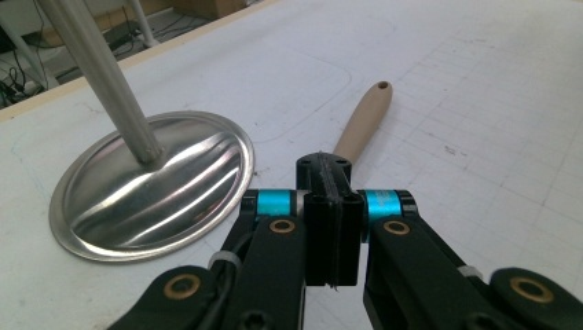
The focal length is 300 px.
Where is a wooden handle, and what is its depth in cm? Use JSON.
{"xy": [371, 109], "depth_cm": 24.0}
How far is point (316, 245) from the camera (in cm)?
7.2
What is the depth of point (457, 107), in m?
0.26
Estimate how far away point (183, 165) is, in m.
0.22
